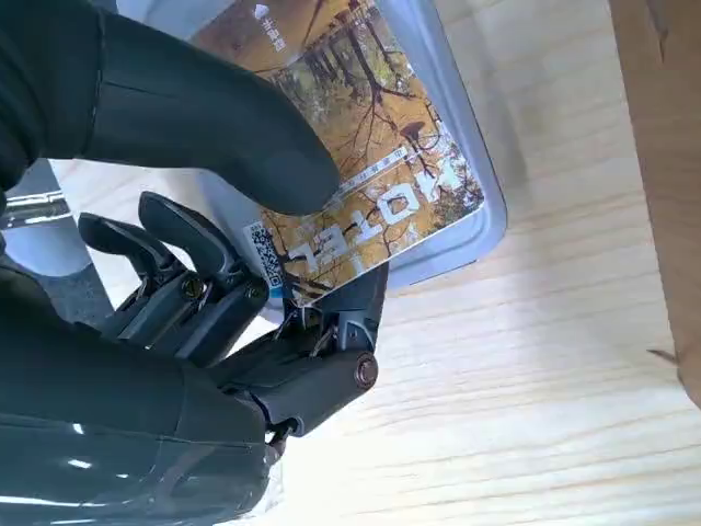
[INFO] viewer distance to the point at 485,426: 18.8 centimetres
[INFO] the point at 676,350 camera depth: 16.3 centimetres
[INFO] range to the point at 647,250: 15.8 centimetres
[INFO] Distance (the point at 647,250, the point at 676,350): 3.6 centimetres
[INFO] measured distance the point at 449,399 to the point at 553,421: 3.9 centimetres
